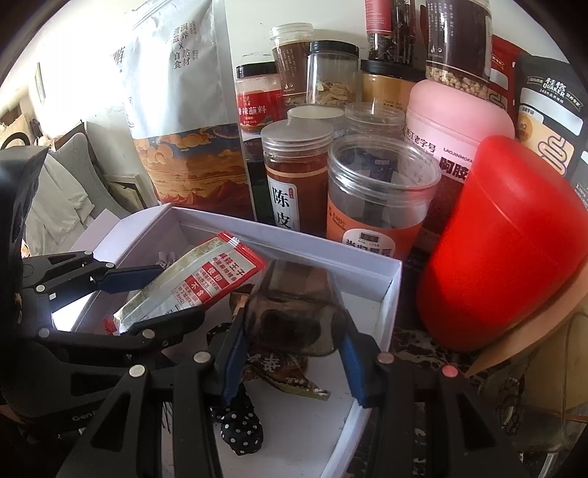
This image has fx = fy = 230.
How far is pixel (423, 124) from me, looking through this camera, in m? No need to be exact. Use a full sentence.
Along the camera's viewing axis, pixel (423, 124) is 0.14 meters out.
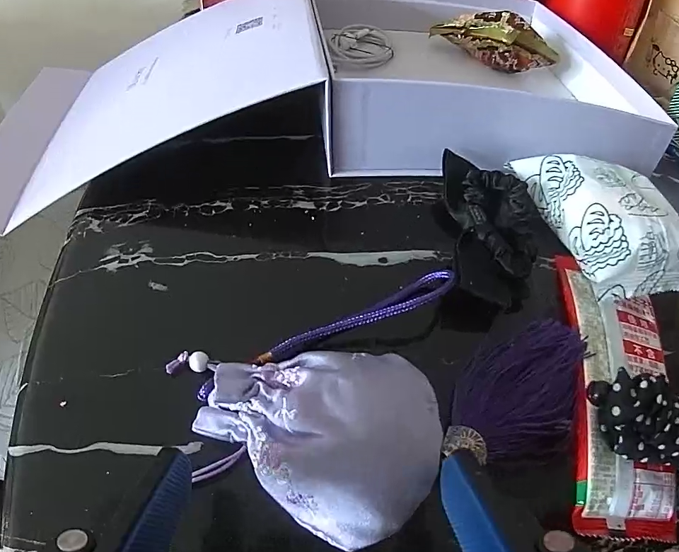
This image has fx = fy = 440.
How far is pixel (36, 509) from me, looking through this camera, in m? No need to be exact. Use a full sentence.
Along the camera's viewing axis, pixel (36, 509) is 0.12 meters out.
